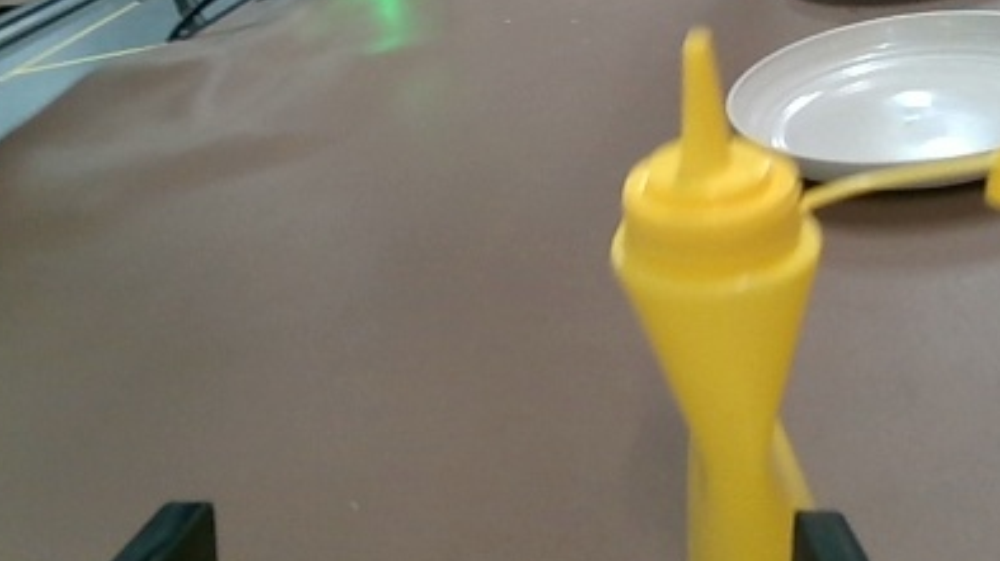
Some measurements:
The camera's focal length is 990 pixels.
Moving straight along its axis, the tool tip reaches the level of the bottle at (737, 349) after 4 centimeters.
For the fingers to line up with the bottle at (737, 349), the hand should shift 4 centimeters right.
